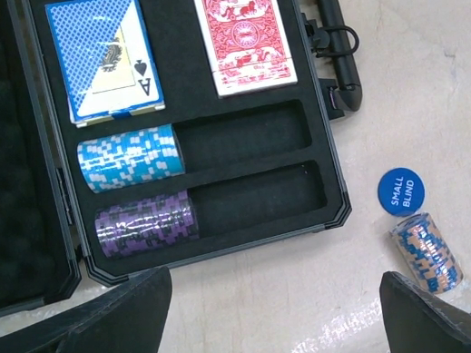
gripper to the case at x=2, y=203: go left or go right? Tell me briefly.
The answer is left.
Along the approach direction, how far must the gripper still advance to reach the case at x=2, y=203? Round it. Tell me briefly.
Approximately 10 centimetres.
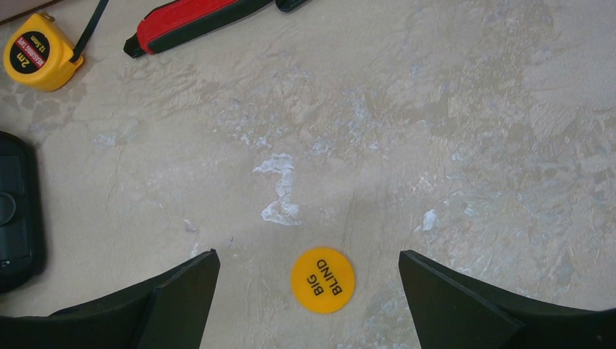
gripper to the yellow tape measure at x=43, y=58: go left or go right? Tell me briefly.
The answer is left.
Along the approach direction, how far must the gripper still advance to reach the yellow disc? Round it. Tell me briefly.
Approximately 5 centimetres.
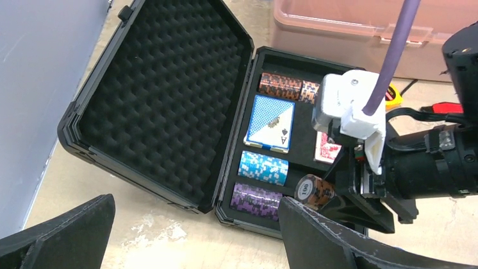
gripper to the case at x=154, y=122: go left or go right? Tell me briefly.
The answer is left.
Along the approach direction, how far must the gripper still advance to reach the case at x=154, y=122? Round it. Tell me briefly.
Approximately 19 centimetres.
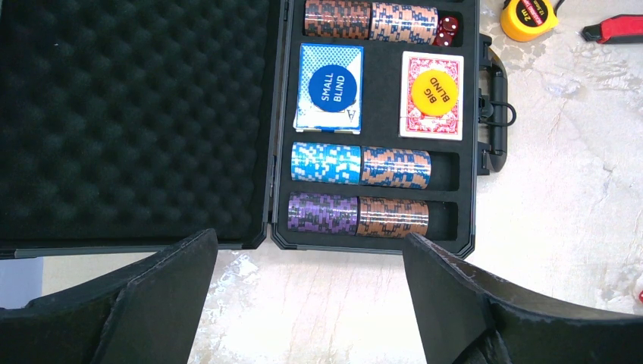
gripper to the blue disc at x=334, y=85: go left or go right? Tell me briefly.
The answer is right.
Along the approach direction, how far must the gripper still advance to reach the blue disc at x=334, y=85? Round it. Tell me briefly.
Approximately 21 centimetres.
